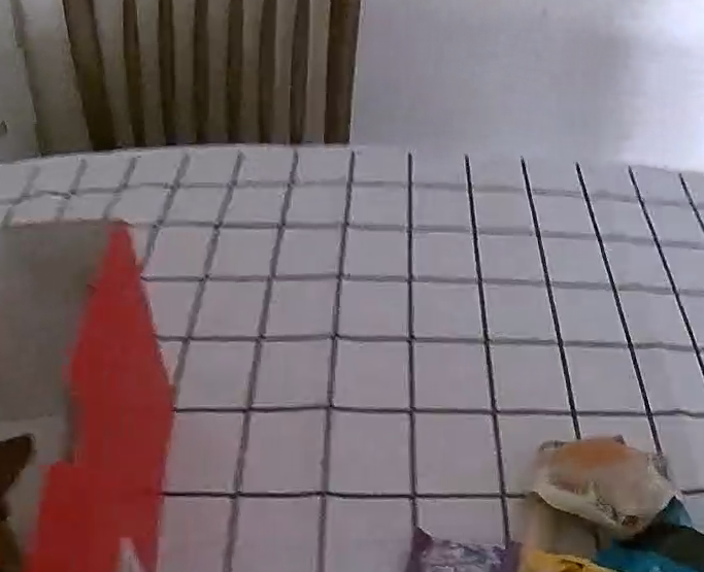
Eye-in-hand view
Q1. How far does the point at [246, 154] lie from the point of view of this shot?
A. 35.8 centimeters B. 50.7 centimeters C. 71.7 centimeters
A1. B.

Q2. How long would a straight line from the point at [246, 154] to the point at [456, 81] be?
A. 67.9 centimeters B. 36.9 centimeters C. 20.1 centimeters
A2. A.

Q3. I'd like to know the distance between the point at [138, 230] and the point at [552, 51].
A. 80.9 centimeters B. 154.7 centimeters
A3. A.

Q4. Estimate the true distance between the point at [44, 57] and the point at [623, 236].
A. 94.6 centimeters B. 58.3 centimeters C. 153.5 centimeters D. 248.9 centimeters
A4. A.

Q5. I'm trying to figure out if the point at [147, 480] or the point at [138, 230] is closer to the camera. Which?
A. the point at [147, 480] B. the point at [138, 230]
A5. A.

